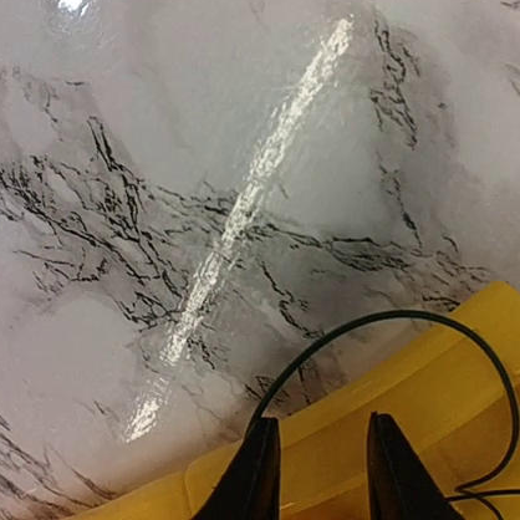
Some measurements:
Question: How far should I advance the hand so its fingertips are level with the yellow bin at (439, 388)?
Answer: around 1.3 cm

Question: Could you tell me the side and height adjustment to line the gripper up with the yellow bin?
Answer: right: 3.1 cm, up: 0.1 cm

